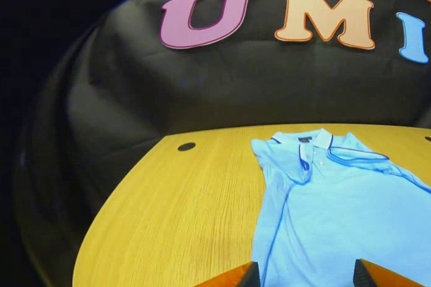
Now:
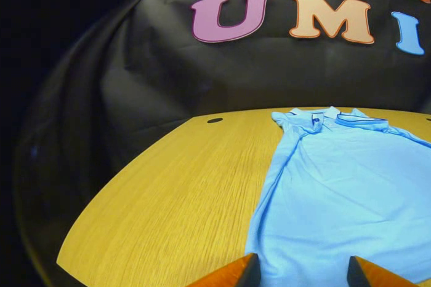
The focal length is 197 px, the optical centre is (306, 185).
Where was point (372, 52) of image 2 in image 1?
[371, 59]
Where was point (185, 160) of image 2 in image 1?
[154, 225]
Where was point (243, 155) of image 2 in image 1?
[219, 224]
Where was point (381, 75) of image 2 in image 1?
[378, 87]
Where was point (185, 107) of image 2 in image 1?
[155, 125]
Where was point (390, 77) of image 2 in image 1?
[388, 88]
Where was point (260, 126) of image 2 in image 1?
[238, 162]
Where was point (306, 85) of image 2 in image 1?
[293, 98]
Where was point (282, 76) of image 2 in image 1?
[264, 88]
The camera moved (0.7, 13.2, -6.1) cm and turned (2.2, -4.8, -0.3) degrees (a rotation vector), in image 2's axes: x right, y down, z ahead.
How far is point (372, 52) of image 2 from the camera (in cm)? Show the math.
Same point in image 1: (371, 59)
Lens distortion: too large to triangulate
Depth ≈ 58.3 cm
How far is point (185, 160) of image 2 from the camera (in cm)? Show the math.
Same point in image 1: (154, 225)
Lens distortion: too large to triangulate
Depth ≈ 31.7 cm
